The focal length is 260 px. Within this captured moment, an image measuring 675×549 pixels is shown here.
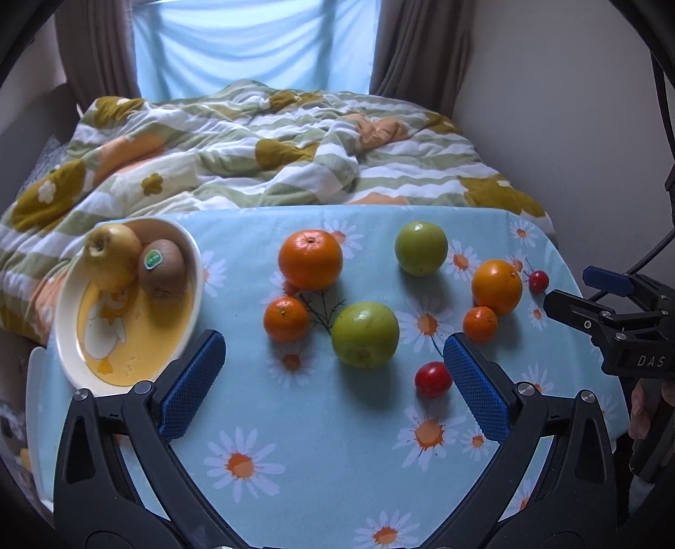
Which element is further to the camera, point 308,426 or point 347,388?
point 347,388

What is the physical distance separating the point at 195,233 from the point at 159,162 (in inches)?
19.52

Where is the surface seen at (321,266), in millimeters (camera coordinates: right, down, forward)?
(-12, 7, 215)

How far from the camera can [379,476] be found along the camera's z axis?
147 millimetres

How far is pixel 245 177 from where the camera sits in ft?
2.041

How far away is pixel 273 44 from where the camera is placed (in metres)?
0.976

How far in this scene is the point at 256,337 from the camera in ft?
0.689

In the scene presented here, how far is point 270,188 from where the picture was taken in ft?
1.682

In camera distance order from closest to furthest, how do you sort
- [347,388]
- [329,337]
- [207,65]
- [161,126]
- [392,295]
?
[347,388]
[329,337]
[392,295]
[161,126]
[207,65]

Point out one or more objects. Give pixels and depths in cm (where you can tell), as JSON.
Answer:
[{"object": "bowl", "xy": [68, 338]}, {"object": "yellow apple", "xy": [112, 256], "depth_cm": 17.6}, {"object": "kiwi", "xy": [162, 270], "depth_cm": 19.2}, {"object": "tomatoes", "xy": [433, 379], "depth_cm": 17.8}]

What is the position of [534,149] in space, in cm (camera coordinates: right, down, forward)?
(71.4, -38.9, 66.9)

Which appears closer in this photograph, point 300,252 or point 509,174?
point 300,252

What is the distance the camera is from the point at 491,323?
203mm

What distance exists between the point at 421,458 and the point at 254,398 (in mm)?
146

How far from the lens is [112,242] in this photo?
0.580 feet

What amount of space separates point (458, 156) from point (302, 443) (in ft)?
2.821

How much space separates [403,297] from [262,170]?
1.739 ft

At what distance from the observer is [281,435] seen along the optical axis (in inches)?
6.43
